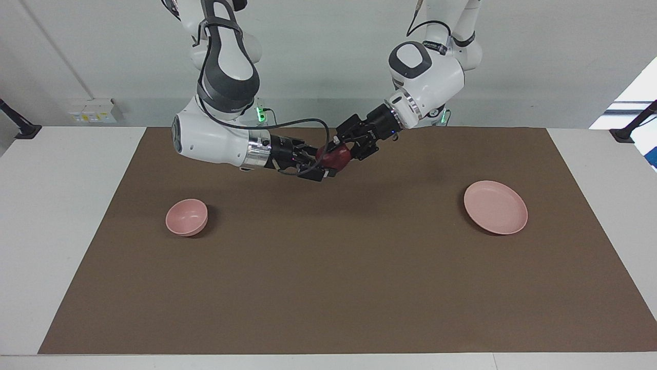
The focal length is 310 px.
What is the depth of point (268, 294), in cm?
86.0
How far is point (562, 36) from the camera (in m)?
1.620
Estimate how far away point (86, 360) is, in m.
0.762
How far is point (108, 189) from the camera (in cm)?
105.3
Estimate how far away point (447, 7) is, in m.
0.768
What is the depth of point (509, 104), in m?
1.995
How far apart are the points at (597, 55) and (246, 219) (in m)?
2.048
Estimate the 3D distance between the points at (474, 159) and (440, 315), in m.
0.586
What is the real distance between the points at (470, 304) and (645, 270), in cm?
55.4
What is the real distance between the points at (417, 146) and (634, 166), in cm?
79.2
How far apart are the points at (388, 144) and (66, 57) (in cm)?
175.3
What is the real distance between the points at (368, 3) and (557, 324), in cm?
144.1
